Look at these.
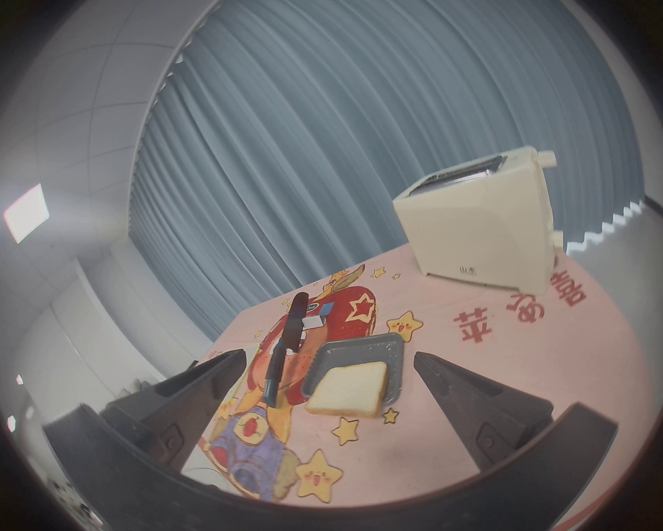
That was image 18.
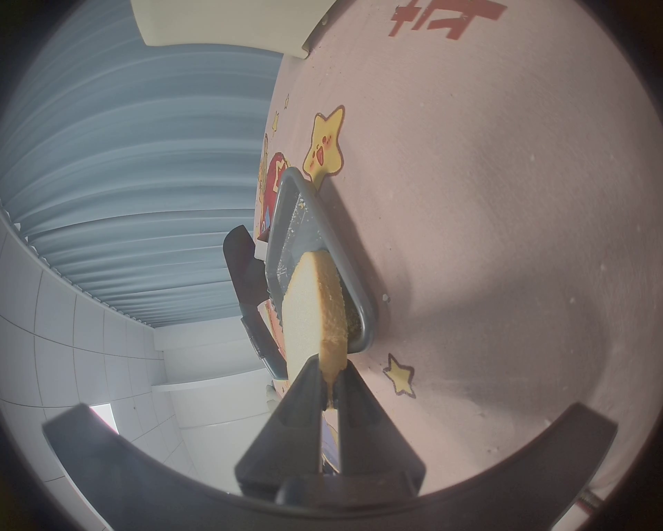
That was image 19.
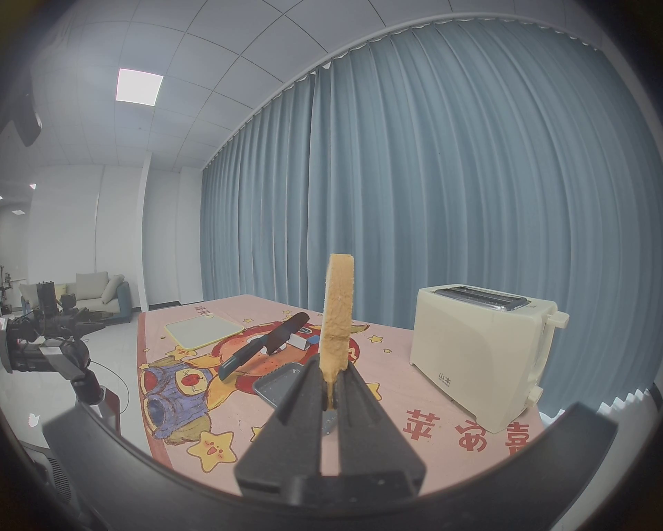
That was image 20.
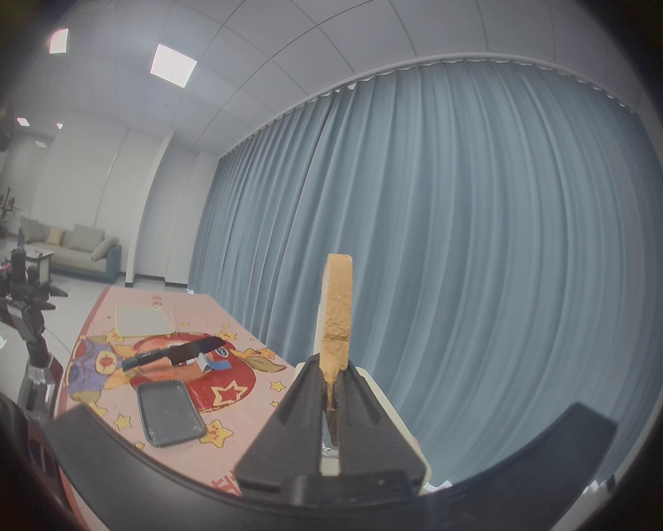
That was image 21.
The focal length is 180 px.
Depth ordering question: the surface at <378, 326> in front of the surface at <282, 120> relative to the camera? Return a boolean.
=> True
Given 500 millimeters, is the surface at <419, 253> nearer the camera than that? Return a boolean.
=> False
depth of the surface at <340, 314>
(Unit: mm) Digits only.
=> 86
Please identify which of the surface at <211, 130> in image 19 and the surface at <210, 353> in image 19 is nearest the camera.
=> surface at <211, 130> in image 19
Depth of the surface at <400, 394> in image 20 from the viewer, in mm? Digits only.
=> 242
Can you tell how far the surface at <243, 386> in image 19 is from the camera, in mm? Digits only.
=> 2833
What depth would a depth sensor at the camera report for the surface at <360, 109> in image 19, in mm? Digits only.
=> 71
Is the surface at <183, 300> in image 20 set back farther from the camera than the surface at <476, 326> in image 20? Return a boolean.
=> True
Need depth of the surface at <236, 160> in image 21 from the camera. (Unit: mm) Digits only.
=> 2474
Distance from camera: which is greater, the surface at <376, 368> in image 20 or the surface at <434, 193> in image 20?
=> surface at <434, 193> in image 20
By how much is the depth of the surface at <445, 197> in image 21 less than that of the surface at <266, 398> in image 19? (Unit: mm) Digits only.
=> 2194
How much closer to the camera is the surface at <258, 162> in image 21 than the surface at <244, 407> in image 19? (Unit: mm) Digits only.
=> 774
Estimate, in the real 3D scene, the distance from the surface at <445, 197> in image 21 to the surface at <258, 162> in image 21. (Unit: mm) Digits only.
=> 2103
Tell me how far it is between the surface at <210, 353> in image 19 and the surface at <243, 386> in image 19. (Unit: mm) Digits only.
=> 919
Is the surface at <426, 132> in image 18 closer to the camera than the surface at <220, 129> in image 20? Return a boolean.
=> True
